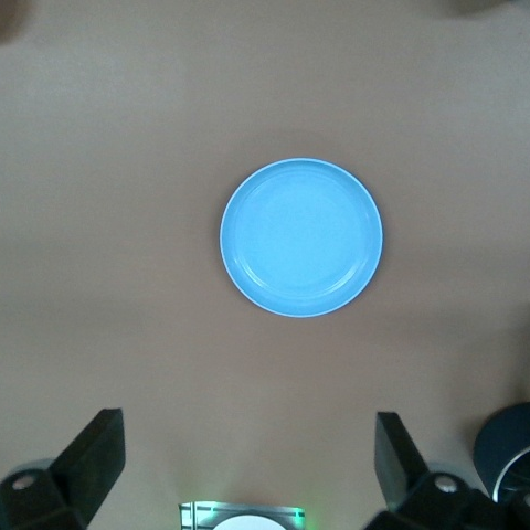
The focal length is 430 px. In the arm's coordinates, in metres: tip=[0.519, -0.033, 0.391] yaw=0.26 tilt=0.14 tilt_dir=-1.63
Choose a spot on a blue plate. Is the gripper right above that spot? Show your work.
Blue plate: at (299, 226)
Spot straight below the gripper: (283, 238)
Offset right in the picture ≈ 0.019 m
Offset up in the picture ≈ 0.015 m
Picture right, in the arm's axes = (cos(yaw), sin(yaw)) = (cos(0.26), sin(0.26)) = (0.966, 0.257)
Picture up, in the arm's axes = (-sin(yaw), cos(yaw)) = (-0.257, 0.966)
Move = offset right × picture right + offset up × picture up = 0.019 × (0.966, 0.257) + 0.015 × (-0.257, 0.966) = (0.014, 0.019) m
Goal = tip + move = (0.519, -0.033) + (0.014, 0.019) = (0.533, -0.014) m
Length of the move = √(0.014² + 0.019²) = 0.024 m
Lined up (within 0.02 m)? 0.024 ≥ 0.02, so no
